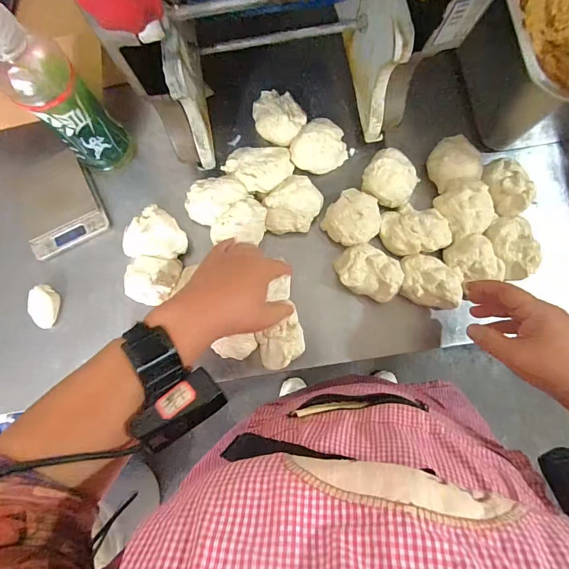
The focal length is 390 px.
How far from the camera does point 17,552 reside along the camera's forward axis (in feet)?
0.709

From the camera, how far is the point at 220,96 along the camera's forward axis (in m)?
0.550

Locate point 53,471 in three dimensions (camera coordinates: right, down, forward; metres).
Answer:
(-0.161, 0.130, 0.269)

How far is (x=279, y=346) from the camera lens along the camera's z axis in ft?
1.478

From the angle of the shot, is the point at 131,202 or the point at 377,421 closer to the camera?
the point at 377,421

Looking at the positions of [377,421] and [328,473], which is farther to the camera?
[377,421]

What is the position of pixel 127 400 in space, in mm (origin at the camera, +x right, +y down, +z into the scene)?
(-124, 91, 305)

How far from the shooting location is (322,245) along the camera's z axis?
0.509 meters

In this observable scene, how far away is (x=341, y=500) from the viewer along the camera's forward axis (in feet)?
0.672

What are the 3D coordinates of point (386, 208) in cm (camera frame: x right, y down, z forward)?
(13.3, -10.0, 50.4)

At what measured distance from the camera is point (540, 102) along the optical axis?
0.462 meters

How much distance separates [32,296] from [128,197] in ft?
0.586

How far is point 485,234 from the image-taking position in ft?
1.590

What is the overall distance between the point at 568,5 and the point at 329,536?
1.899ft

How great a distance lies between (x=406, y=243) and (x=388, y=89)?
0.583 ft

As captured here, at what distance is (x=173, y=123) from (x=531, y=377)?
44.3 cm

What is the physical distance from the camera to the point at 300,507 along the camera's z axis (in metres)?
0.205

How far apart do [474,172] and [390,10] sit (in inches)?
8.66

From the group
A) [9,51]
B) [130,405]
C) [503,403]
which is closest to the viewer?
[130,405]

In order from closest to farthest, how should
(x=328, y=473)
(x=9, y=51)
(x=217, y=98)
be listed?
(x=328, y=473) < (x=9, y=51) < (x=217, y=98)

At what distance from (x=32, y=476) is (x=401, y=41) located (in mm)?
459

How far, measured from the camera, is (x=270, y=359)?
45.3 centimetres

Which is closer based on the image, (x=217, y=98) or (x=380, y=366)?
(x=217, y=98)
